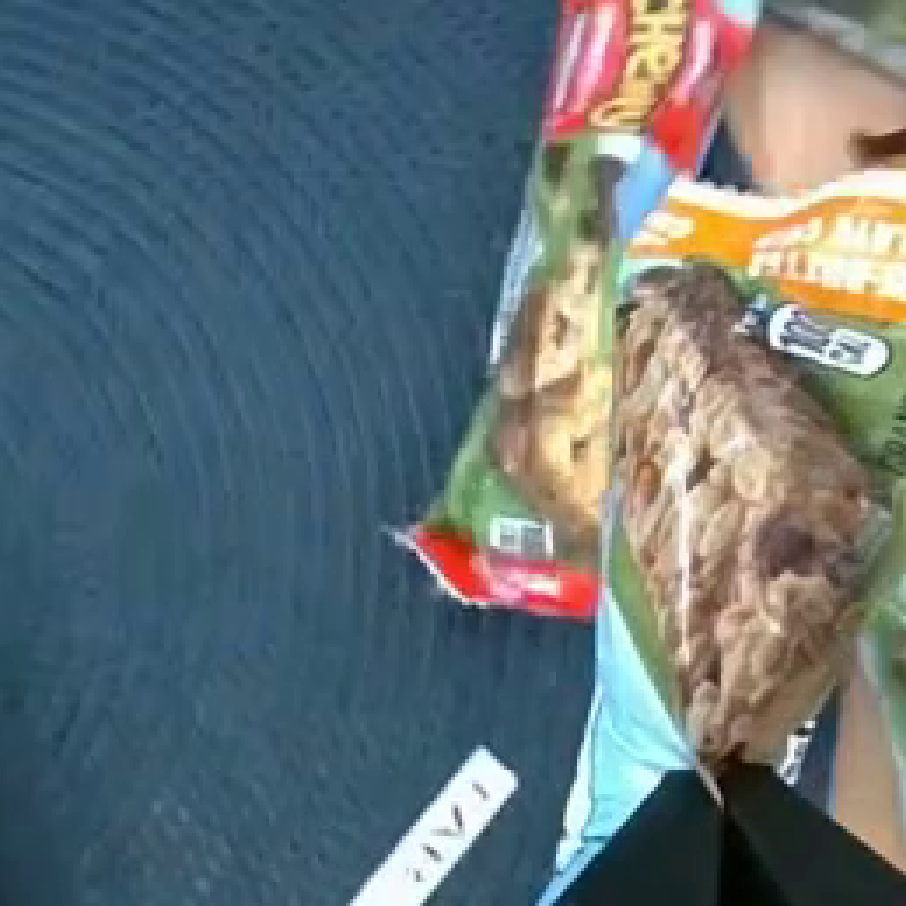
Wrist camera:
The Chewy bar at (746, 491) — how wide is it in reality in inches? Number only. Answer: 1
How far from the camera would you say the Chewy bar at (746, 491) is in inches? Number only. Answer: 4
